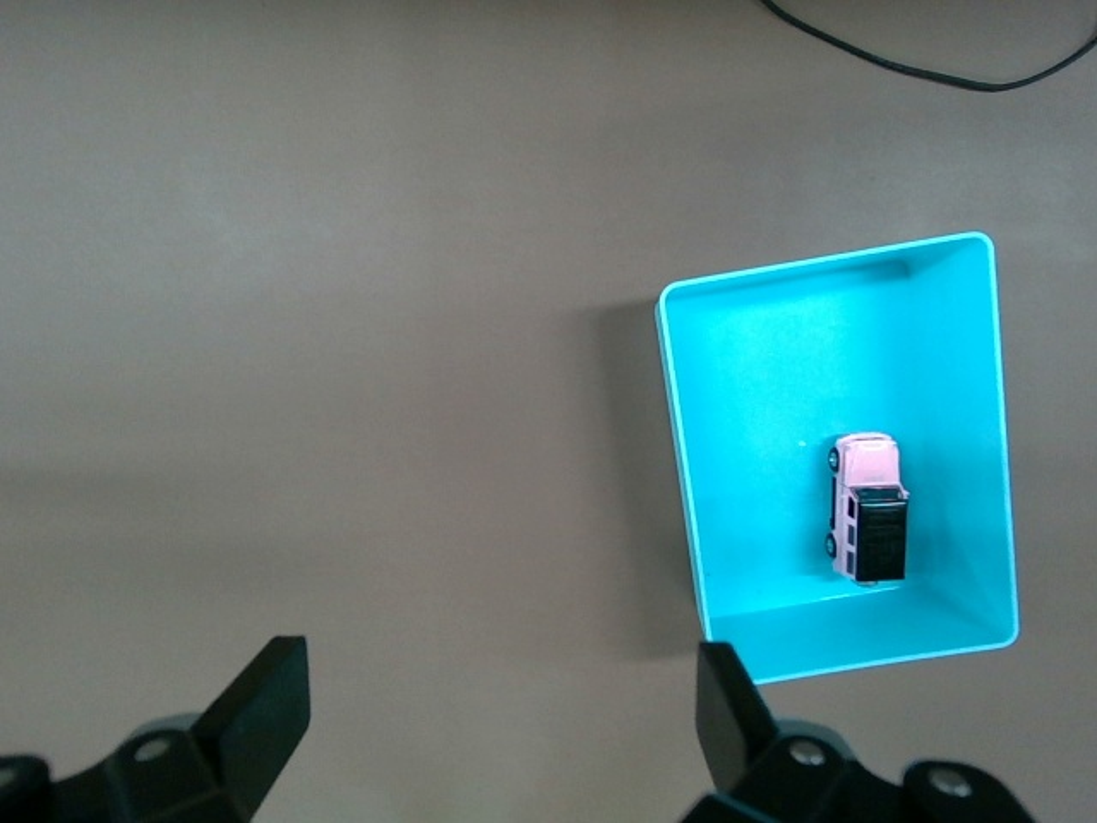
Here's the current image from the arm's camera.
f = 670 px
Question: Does dragging the turquoise bin located at (791, 355) leftward take it away from the middle of the image?
Answer: no

Question: Which half of a non-mirrored copy of this photo contains the pink jeep toy, right or left?
Answer: right

Question: Which way, right or left, should you tell someone standing behind the camera and facing the same way to turn so the turquoise bin located at (791, 355) is straight ahead?
Answer: right

